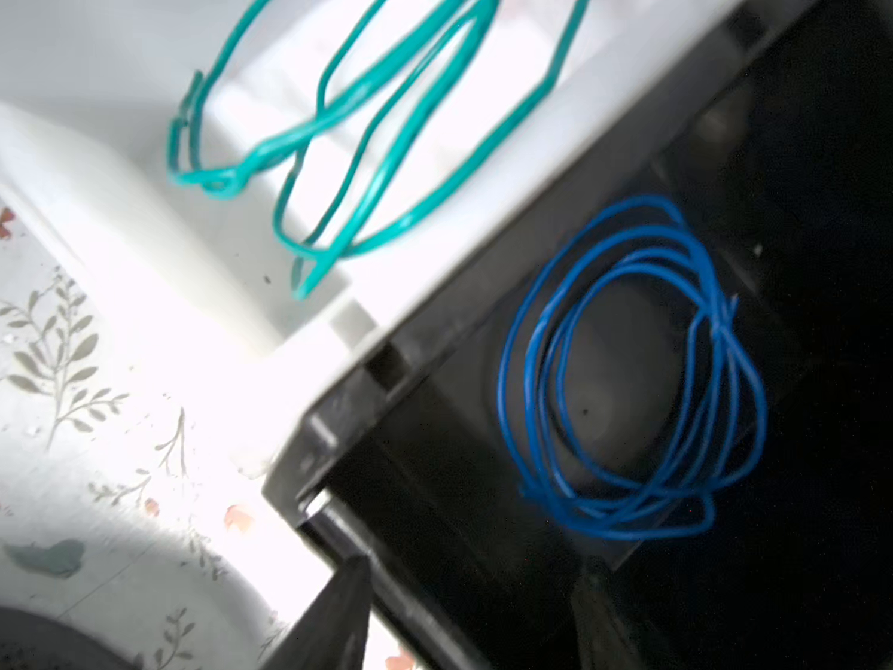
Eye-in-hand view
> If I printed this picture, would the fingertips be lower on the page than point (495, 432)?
yes
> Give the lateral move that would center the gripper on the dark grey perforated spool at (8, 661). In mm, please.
left by 160 millimeters
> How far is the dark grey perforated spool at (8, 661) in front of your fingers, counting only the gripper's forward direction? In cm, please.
1.8 centimeters
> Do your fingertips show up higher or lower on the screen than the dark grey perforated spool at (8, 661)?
higher
